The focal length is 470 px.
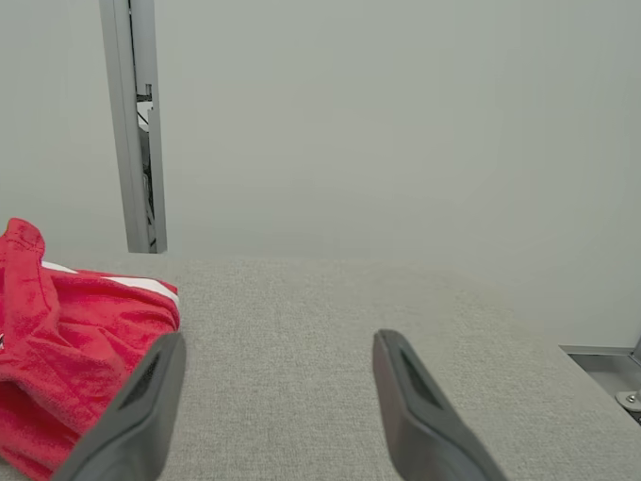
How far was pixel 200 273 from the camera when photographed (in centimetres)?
44.4

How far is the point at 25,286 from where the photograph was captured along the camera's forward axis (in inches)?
9.03

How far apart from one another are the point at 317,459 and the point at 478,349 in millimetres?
192

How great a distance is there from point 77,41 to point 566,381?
0.716 meters

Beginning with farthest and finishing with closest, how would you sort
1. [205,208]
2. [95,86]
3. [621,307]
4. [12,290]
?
[621,307] → [205,208] → [95,86] → [12,290]

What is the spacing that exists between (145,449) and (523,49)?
2.698 ft

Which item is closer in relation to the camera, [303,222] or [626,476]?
[626,476]

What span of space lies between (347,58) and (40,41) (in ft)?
1.430

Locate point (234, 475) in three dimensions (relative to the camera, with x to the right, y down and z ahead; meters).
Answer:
(-0.044, 0.120, 0.222)

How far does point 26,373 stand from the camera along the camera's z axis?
19.7cm

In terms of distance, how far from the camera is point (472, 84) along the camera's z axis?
76.8 cm

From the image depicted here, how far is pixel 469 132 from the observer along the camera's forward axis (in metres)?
0.796

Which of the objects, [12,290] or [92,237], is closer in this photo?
[12,290]

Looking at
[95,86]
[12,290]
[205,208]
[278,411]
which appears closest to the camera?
[12,290]

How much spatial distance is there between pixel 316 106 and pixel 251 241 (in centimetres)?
24.6

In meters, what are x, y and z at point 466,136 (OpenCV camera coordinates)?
(0.231, -0.163, 0.798)

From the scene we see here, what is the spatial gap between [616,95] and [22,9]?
2.911 feet

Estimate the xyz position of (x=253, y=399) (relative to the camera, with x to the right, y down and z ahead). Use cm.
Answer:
(-4.1, 9.8, 27.6)

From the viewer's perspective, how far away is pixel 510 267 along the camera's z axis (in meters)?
0.900

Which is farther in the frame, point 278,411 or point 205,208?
point 205,208

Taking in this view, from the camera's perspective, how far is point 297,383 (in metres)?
0.298

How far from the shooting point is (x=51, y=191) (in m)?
0.721

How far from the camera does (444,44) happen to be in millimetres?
743
